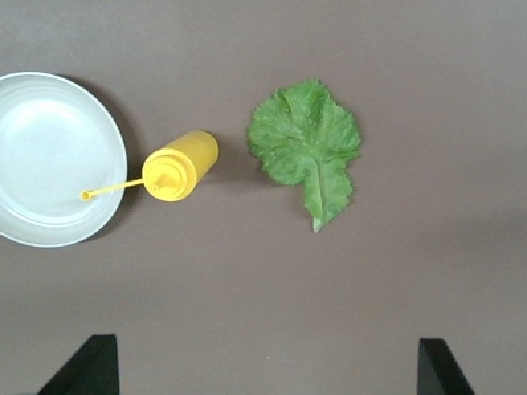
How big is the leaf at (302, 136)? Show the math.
Actual size ≈ 14.0 cm
Edges: (270, 98), (350, 193)
Apparent size = √((350 - 270)² + (193 - 98)²) = 124 px
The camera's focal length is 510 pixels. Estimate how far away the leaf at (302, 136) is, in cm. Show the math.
Distance = focal length · actual size / apparent size = 510 · 14.0 / 124 = 57.6 cm
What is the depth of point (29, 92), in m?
0.565
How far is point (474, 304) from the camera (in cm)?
61.9
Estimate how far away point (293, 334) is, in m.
0.629
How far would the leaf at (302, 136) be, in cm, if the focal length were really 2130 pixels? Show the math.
Distance = focal length · actual size / apparent size = 2130 · 14.0 / 124 = 240.5 cm
